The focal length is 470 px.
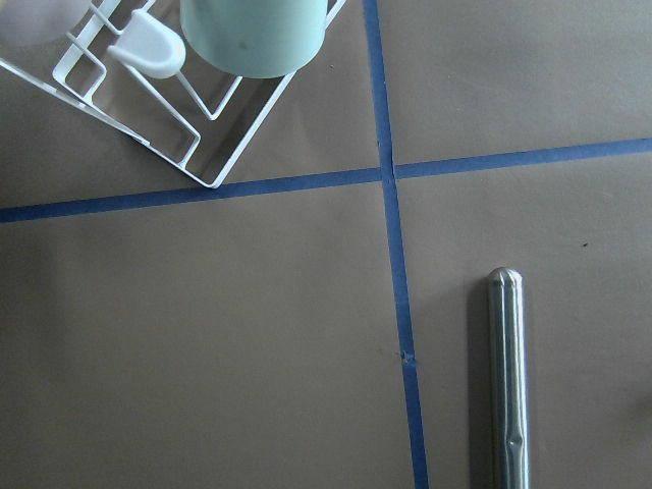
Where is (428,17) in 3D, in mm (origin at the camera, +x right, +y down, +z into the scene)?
(71, -160, 329)

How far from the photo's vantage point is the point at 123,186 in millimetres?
327

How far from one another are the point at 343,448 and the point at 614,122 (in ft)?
0.99

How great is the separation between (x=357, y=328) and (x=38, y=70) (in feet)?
0.93

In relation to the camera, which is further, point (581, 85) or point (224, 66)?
point (581, 85)

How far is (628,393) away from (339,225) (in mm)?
243

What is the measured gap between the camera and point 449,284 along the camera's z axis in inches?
13.23

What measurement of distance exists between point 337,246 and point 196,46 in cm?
15.8

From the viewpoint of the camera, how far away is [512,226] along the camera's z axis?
0.34 metres

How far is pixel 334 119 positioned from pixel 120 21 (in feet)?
0.52

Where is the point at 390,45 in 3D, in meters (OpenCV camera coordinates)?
(0.045, -0.140, 0.329)

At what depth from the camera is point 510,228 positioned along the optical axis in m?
0.34

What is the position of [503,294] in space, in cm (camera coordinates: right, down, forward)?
(12.0, 3.2, 32.1)

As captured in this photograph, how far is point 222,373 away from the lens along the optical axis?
0.33 metres

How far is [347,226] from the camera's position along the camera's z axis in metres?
0.33

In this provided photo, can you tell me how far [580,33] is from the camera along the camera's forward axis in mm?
333

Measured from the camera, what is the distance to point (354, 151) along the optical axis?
0.33 m

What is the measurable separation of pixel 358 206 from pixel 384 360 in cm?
11.1

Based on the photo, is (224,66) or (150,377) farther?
(150,377)

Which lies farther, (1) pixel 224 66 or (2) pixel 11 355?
(2) pixel 11 355

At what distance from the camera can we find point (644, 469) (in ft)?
1.13
